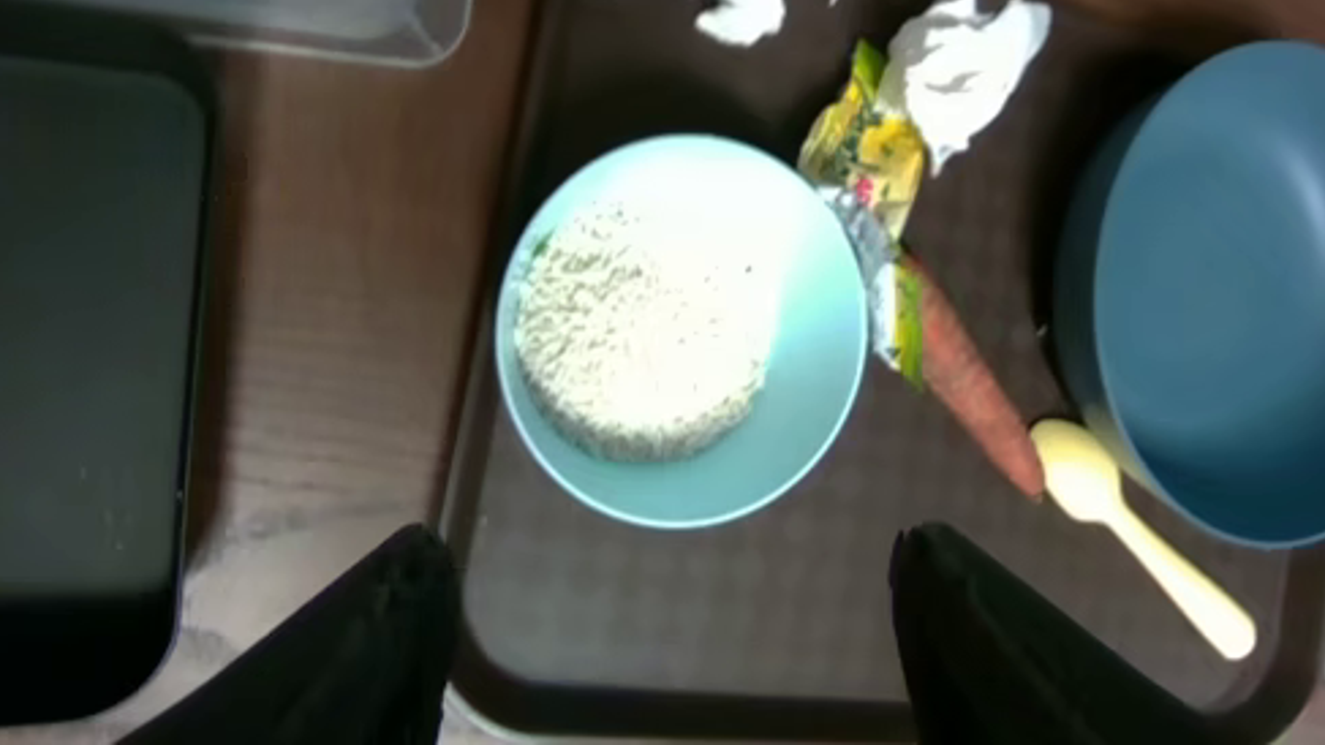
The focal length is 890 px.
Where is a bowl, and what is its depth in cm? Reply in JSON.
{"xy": [700, 490], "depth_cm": 28.5}
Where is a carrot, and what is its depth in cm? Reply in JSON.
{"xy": [953, 368], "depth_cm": 32.7}
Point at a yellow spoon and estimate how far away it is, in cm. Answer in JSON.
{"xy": [1081, 469], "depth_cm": 35.8}
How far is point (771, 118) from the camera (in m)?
0.328
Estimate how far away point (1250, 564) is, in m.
0.403
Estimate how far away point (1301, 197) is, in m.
0.401
